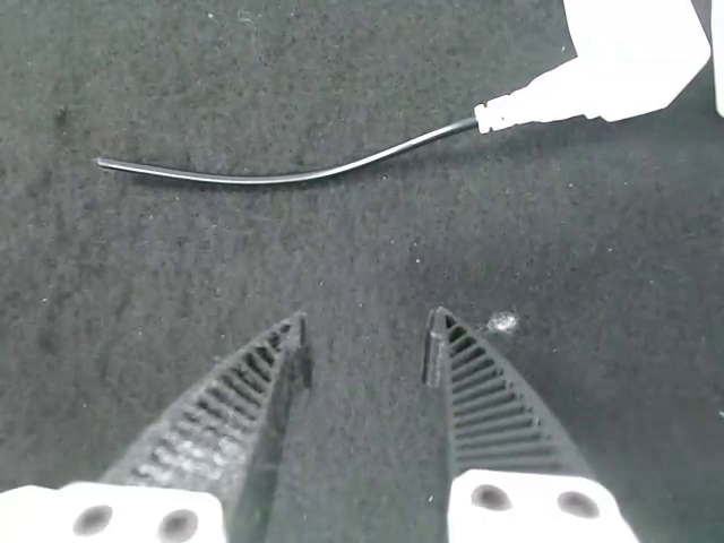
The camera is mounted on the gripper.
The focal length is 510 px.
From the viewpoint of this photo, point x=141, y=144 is 7.3 inches away.
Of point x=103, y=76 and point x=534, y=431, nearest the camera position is point x=534, y=431.
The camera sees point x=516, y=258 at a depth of 6.2 inches.
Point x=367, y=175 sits 6.6 inches from the camera.
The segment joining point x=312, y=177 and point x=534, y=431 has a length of 4.3 inches.
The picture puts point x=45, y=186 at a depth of 7.5 inches.
